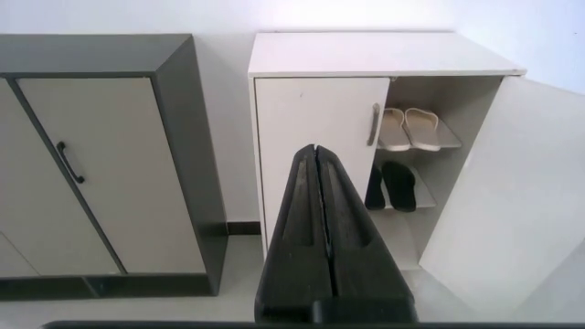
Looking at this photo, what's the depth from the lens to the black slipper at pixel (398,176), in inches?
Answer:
36.2 in
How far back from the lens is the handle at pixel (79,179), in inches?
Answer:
27.0 in
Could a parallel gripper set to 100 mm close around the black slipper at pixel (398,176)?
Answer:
yes
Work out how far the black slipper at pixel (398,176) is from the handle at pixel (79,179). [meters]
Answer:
0.828 m
